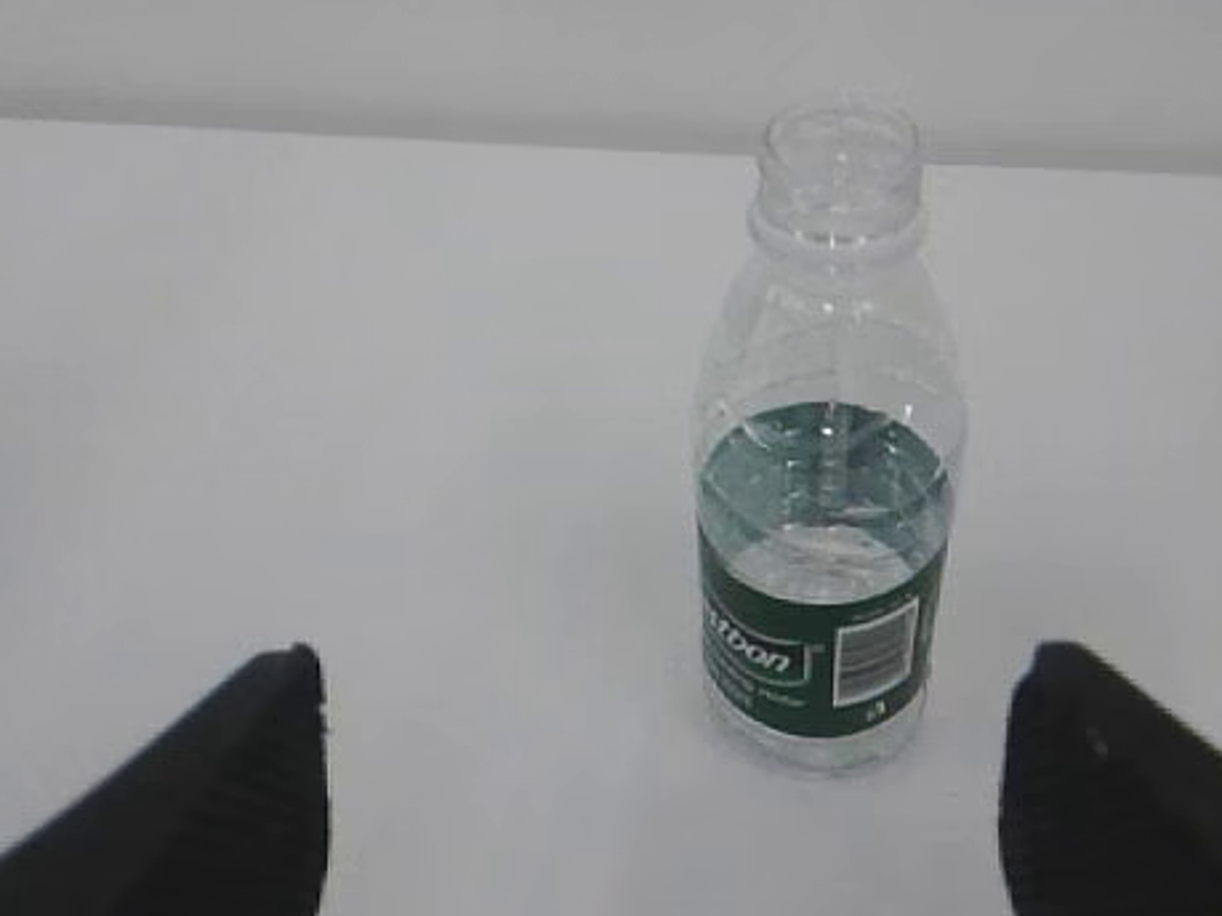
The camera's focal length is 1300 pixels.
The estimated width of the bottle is 55mm.
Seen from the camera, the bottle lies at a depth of 263mm.
